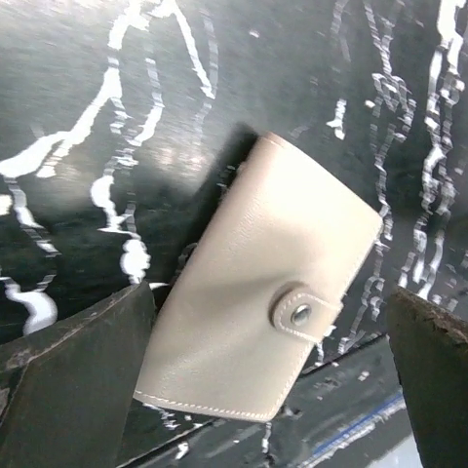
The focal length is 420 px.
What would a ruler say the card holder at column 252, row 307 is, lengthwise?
0.104 m

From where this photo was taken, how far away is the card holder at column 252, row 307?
0.159 m

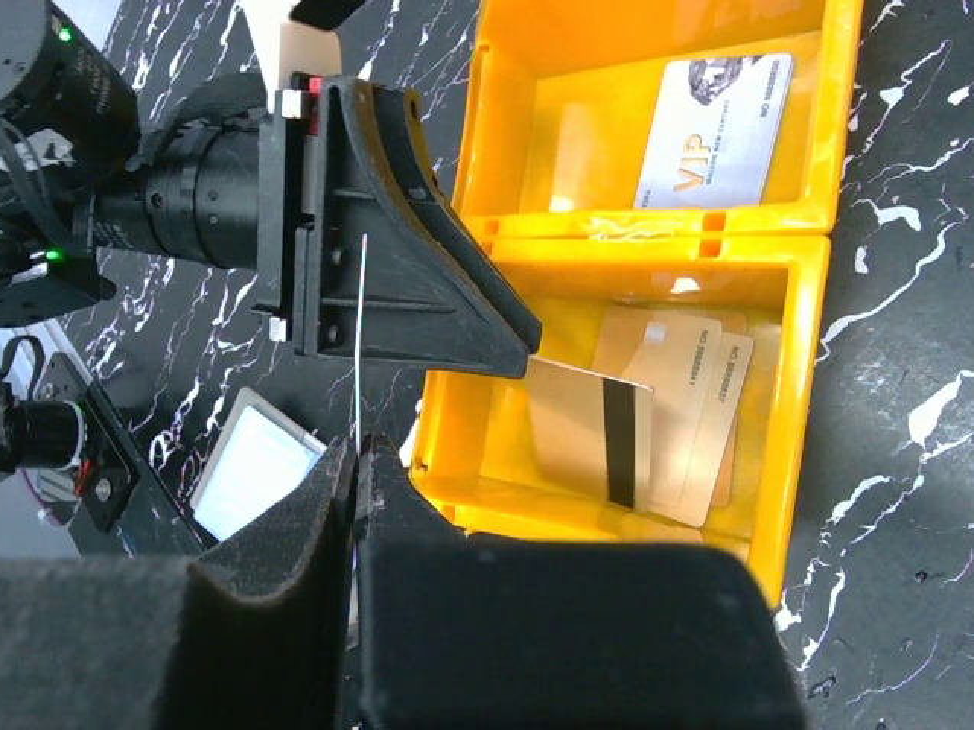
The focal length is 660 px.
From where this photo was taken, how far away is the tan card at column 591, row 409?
0.281 m

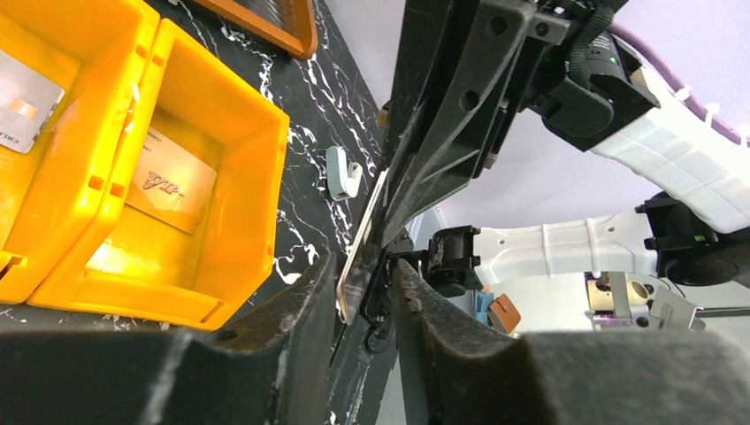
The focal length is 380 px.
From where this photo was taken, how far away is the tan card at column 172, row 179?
0.306 m

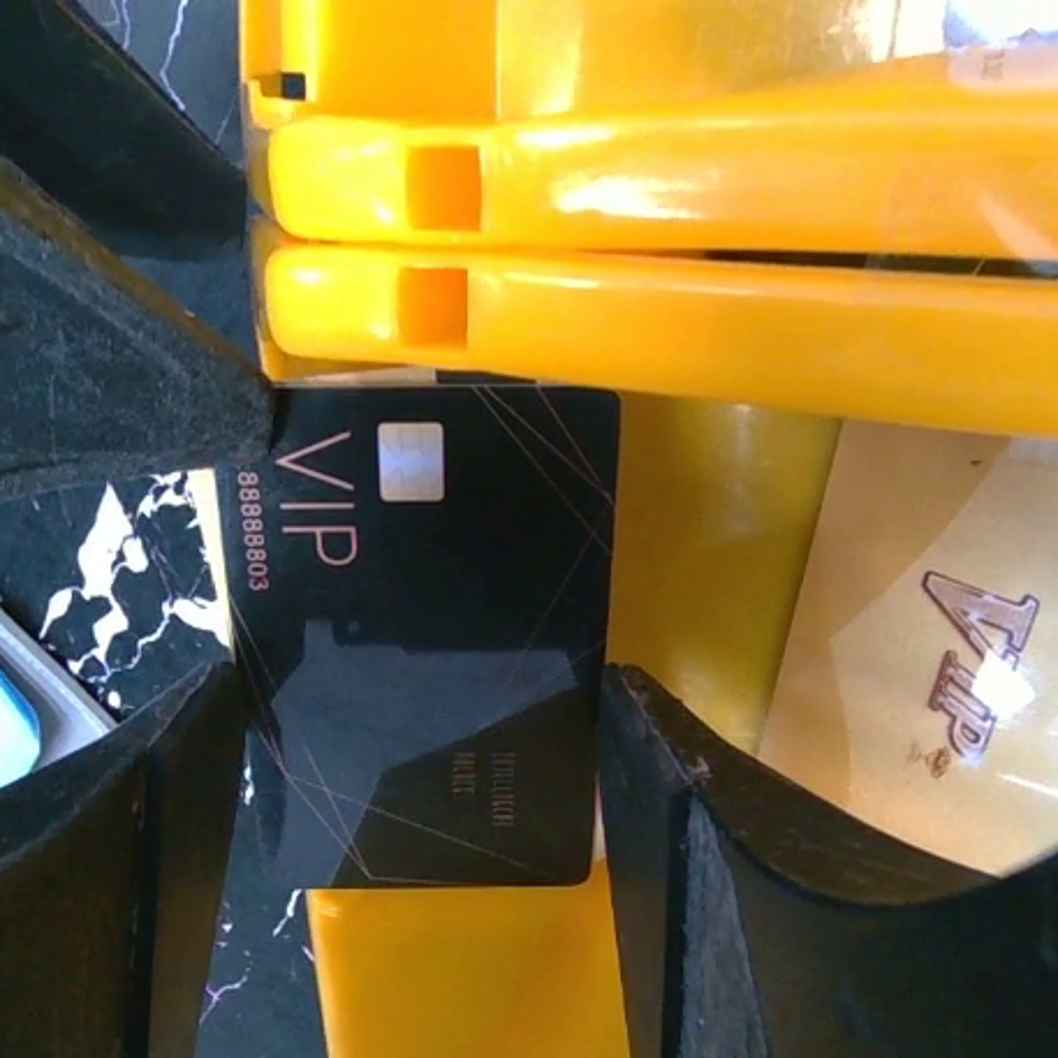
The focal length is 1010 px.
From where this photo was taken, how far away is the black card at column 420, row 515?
0.130 m

